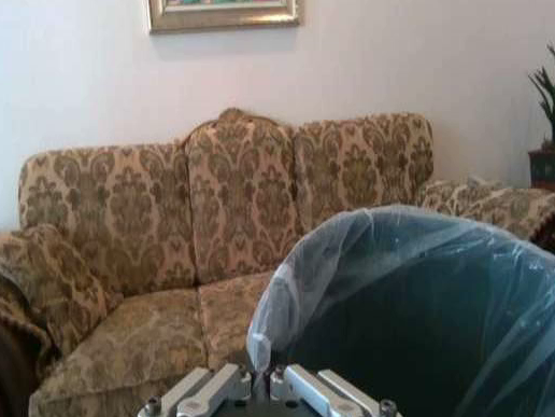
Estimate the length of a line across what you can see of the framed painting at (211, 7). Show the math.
True size ≈ 79.5 cm
Opposite edges: (147, 7), (298, 7)
Size in pixels = 298 - 147 = 151 px
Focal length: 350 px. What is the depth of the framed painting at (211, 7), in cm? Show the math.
Depth = focal length * true size / size in pixels = 350 * 79.5 / 151 = 184.3 cm
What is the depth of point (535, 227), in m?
1.205
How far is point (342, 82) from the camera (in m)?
2.008
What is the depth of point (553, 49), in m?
2.211
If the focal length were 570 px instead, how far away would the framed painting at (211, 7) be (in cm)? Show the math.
Depth = focal length * true size / size in pixels = 570 * 79.5 / 151 = 300.1 cm
